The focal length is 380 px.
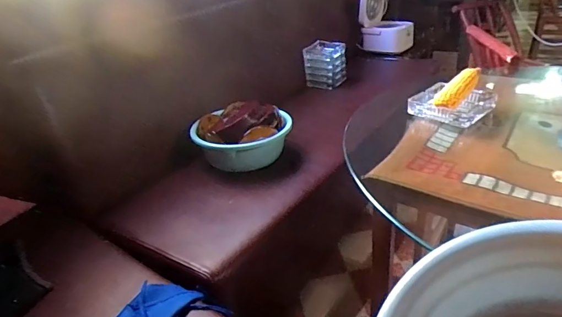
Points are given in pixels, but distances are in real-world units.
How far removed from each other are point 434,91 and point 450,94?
79 mm

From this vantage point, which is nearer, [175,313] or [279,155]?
[175,313]

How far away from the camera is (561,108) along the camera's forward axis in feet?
2.899

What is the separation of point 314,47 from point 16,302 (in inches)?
53.86

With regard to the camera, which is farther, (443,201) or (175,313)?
(175,313)

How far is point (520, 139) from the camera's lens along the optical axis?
30.37 inches

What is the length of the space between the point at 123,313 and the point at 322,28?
1754 millimetres

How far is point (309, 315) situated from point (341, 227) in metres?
0.302

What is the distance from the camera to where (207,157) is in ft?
3.586

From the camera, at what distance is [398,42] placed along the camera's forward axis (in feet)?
6.270

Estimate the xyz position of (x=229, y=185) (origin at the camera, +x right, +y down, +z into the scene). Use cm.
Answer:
(-15.0, 7.8, 110.6)

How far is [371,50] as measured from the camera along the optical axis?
6.534 ft

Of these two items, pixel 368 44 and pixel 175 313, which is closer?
pixel 175 313

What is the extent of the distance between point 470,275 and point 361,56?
178.5 cm

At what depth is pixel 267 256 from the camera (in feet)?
3.168

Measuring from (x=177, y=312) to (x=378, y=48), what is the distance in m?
1.656

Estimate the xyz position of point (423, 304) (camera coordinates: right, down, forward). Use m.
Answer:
(0.153, 0.156, 0.408)

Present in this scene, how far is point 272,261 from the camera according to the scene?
987mm

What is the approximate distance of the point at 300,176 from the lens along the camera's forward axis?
3.812ft

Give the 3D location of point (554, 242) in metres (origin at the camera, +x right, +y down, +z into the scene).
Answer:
(0.270, 0.083, 0.375)

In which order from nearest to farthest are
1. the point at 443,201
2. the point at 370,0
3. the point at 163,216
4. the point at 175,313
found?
the point at 443,201 → the point at 175,313 → the point at 163,216 → the point at 370,0

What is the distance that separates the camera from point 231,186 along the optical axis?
3.621 ft

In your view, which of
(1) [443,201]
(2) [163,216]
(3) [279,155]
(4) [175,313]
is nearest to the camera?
(1) [443,201]
